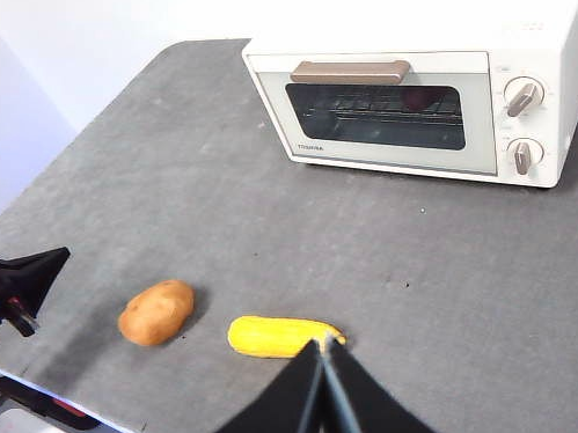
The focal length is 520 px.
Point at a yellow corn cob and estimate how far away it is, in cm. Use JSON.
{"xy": [258, 336], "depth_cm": 55.5}
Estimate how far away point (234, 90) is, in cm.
96.1
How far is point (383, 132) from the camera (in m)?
0.636
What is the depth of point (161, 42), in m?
1.192
